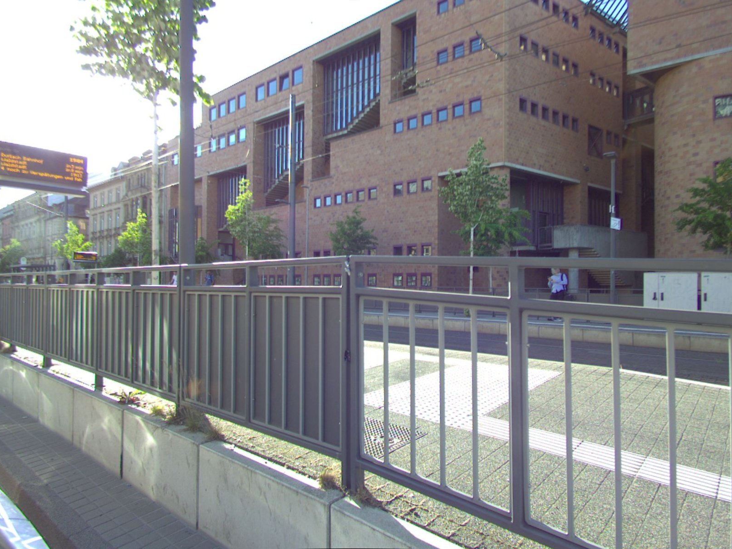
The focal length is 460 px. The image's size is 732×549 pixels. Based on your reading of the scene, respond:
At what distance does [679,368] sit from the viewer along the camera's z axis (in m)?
7.46

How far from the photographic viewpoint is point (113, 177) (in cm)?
6768

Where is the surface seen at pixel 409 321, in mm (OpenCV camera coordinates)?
(1288, 1373, 13618)

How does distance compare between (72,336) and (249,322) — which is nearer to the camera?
(72,336)

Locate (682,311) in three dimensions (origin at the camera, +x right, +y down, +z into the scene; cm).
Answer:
(793, 89, 1160)

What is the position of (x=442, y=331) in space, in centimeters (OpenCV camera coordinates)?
(215, 154, 1289)

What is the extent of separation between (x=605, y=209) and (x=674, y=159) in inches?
483

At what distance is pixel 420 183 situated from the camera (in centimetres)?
3145

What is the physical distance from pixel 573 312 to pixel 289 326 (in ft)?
28.0

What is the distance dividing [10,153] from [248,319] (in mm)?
10202

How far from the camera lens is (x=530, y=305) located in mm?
14337

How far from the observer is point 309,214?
127ft

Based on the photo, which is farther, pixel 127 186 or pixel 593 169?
pixel 127 186

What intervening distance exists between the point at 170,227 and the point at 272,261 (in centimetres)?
5470

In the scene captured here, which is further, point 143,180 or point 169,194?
point 143,180

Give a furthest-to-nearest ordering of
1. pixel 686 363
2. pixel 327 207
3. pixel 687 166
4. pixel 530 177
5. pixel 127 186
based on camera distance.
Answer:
pixel 127 186 > pixel 327 207 > pixel 530 177 > pixel 687 166 > pixel 686 363

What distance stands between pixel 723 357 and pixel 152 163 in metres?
9.96

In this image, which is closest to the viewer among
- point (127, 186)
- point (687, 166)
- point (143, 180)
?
point (687, 166)

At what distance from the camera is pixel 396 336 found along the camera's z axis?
11602mm

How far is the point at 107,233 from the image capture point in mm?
67469

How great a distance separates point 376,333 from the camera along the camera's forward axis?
40.8 feet

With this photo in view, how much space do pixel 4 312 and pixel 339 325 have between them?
32.6 feet

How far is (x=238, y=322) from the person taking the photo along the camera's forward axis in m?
16.1
